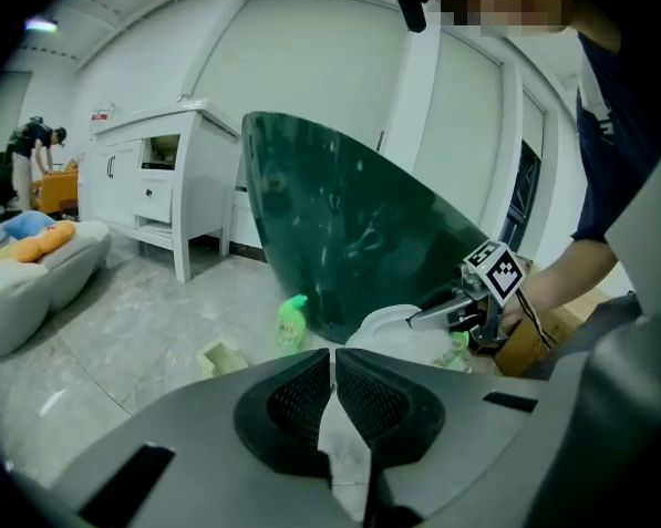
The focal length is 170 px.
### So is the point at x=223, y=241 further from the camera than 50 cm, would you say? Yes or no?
yes

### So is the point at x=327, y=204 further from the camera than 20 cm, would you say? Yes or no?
yes

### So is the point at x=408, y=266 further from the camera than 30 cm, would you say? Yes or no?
yes

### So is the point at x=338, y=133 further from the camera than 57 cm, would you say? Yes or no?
no

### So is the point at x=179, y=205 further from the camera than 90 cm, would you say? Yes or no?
no

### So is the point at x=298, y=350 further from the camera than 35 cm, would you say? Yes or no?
yes

